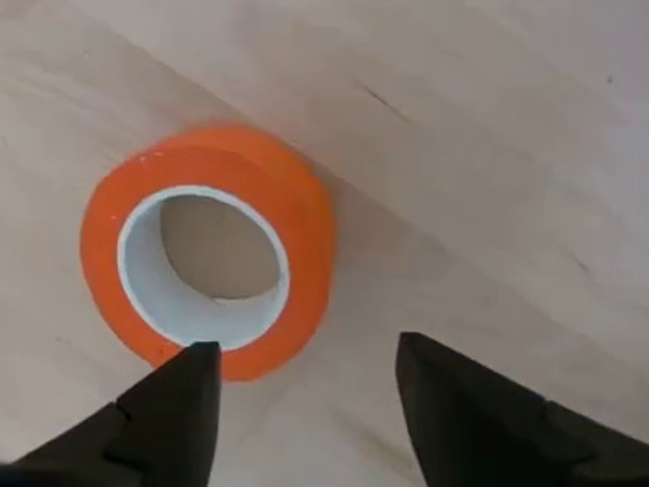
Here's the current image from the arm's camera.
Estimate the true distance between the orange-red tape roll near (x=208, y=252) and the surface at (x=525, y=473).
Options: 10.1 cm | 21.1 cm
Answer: 10.1 cm
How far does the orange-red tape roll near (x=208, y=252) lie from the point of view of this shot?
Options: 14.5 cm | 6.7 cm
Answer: 14.5 cm
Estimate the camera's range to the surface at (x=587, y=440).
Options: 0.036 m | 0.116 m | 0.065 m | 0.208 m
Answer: 0.065 m
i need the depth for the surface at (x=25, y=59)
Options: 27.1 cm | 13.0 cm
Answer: 13.0 cm
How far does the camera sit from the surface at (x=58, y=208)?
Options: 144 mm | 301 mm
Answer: 144 mm
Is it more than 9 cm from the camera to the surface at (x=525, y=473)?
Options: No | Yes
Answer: No
